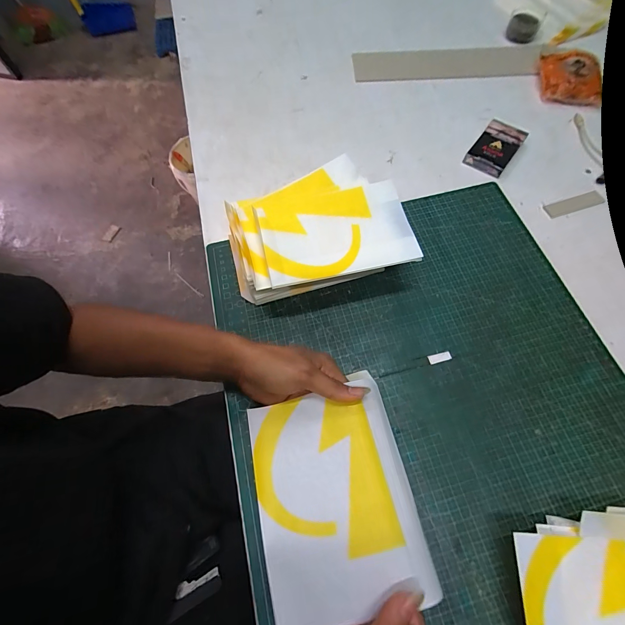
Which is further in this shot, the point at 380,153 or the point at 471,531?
the point at 380,153

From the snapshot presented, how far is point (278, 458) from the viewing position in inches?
11.60

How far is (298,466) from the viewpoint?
29.0 centimetres

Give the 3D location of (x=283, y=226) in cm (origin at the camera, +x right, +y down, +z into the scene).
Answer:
(-3.6, -10.7, 39.3)

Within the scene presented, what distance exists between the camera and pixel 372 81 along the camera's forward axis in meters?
0.598

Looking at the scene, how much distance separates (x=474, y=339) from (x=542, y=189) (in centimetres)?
28.2

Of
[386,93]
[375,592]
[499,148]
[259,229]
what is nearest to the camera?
[375,592]

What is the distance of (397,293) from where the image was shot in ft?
1.386

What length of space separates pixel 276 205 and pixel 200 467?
36.3 centimetres

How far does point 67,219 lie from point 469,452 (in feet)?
6.187

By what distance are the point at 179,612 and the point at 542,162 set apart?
78.6 cm

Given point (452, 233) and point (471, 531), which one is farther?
point (452, 233)

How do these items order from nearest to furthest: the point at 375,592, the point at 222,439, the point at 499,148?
1. the point at 375,592
2. the point at 222,439
3. the point at 499,148

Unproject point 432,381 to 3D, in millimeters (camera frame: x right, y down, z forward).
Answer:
(141, 81, 374)

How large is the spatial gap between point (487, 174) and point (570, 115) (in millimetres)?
215

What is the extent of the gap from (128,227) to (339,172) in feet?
4.628

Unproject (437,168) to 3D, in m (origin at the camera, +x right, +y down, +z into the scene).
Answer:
(0.200, -0.229, 0.508)

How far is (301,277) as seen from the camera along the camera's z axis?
0.359m

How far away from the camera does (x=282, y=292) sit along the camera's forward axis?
1.361 ft

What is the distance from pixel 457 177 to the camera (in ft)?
1.640

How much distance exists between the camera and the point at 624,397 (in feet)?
1.184

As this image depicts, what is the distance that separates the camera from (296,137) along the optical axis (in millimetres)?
569

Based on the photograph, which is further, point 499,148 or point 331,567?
point 499,148
